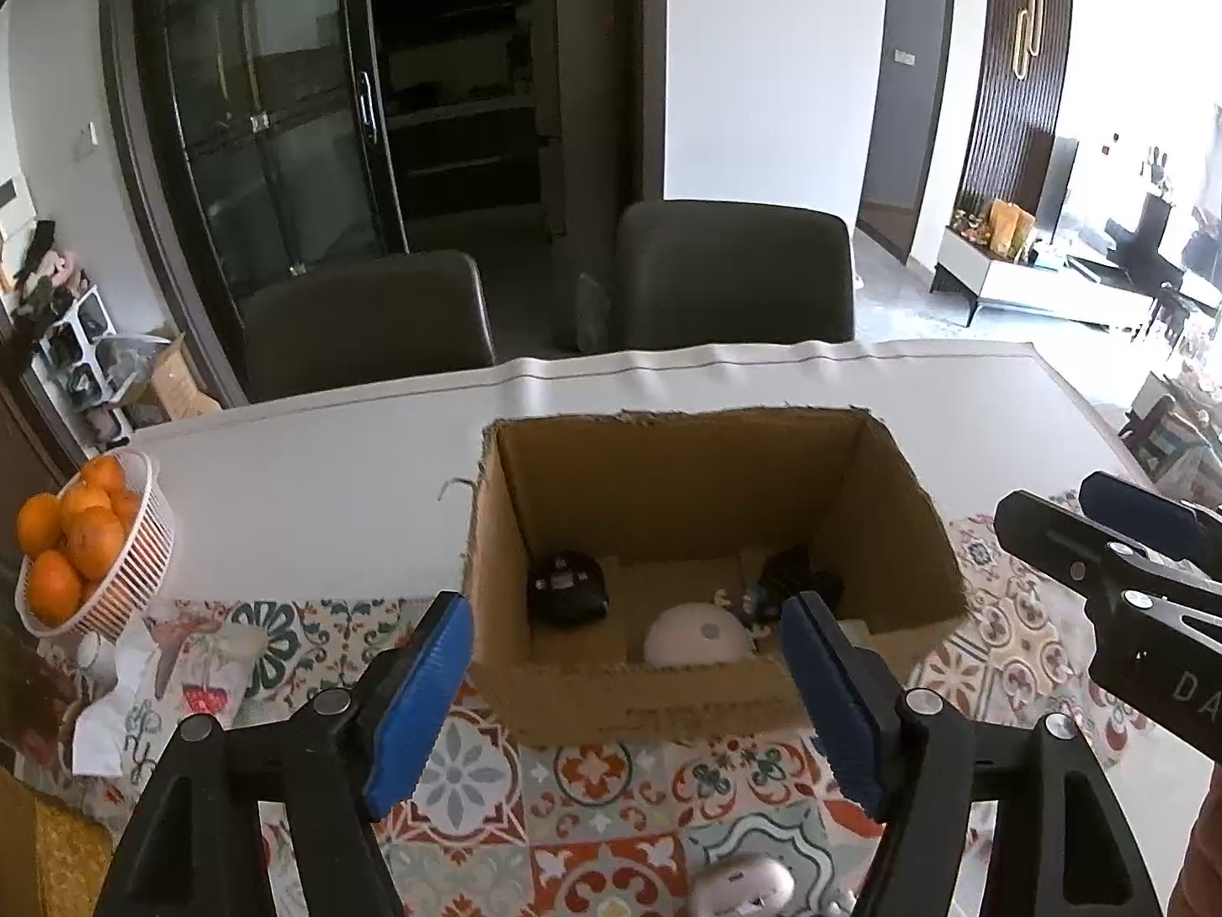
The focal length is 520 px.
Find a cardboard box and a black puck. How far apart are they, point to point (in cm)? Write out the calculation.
Cardboard box: at (701, 685), depth ~ 20.4 cm
Black puck: at (568, 586), depth ~ 33.6 cm
Gap in the image plane ~ 7.1 cm
Depth gap = 33.6 - 20.4 = 13.2 cm
Total distance = sqrt(gap in the image plane**2 + depth gap**2) = sqrt(7.1**2 + 13.2**2) = 15.0 cm
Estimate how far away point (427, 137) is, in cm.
244.2
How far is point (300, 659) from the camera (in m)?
0.325
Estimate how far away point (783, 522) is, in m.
0.358
